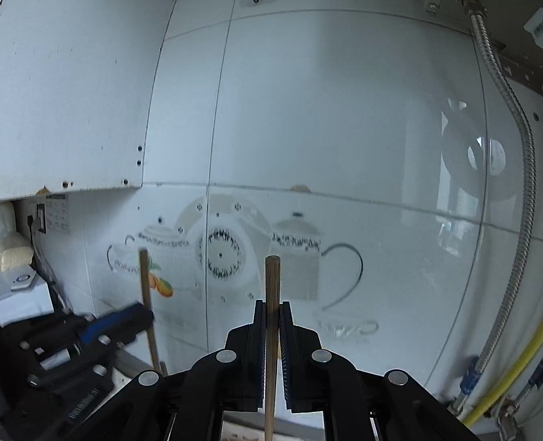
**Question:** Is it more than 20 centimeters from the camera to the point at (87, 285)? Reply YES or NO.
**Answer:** YES

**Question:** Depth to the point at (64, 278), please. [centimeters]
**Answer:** 49.1 centimeters

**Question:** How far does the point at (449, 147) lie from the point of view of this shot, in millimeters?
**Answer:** 211 millimeters

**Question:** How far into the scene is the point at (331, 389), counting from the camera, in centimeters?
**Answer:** 5.7 centimeters

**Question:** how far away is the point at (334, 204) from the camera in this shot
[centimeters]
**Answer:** 26.0 centimeters

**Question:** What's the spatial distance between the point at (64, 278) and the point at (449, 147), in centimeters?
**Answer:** 83.7 centimeters

